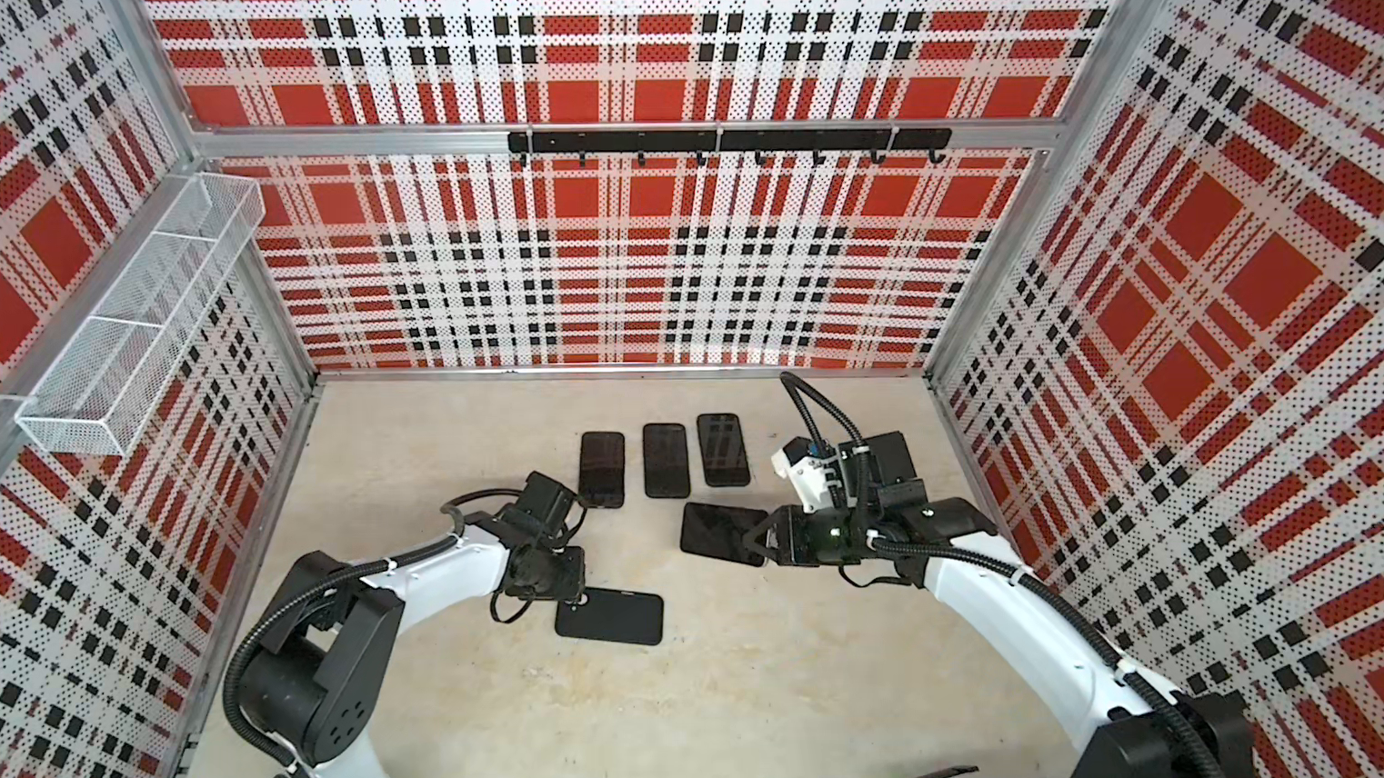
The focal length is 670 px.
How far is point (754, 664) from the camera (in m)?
0.890
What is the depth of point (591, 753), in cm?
81.9
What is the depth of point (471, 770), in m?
0.807
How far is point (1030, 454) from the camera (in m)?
1.019
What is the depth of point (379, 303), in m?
1.162
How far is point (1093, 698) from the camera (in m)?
0.437
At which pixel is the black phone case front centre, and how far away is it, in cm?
(666, 467), 110.3 cm
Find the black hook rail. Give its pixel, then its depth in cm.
(521, 144), 89.5 cm
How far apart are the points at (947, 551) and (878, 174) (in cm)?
65.4
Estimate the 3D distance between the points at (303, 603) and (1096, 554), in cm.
97.1
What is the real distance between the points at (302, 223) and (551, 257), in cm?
38.8
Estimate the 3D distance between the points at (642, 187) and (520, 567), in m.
0.613
